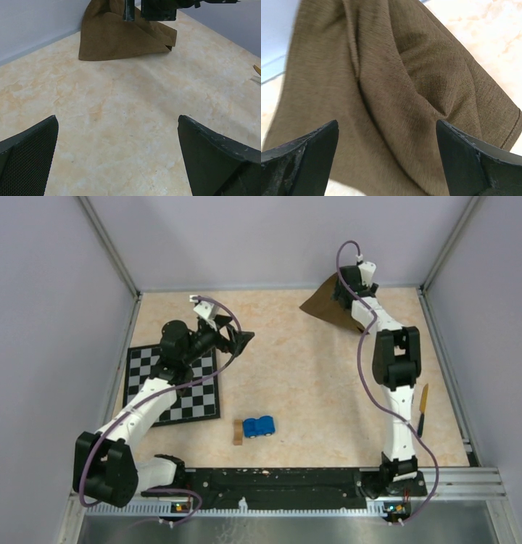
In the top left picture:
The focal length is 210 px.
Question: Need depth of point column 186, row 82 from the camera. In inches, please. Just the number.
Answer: 22.1

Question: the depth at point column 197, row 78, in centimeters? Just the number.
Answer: 57.9

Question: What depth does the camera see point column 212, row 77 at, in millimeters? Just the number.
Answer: 591

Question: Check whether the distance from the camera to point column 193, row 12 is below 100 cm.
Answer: yes

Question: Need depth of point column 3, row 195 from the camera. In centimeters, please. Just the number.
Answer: 7.6

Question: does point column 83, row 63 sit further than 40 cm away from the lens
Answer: yes

